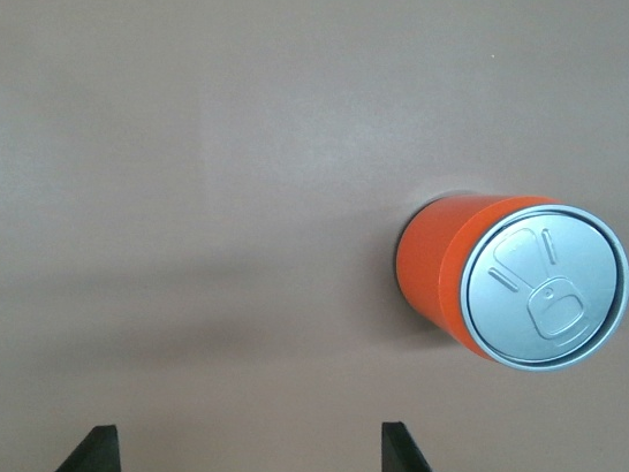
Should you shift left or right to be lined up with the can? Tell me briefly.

To reach the can, the hand has to go right.

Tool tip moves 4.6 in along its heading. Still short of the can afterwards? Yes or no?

Yes

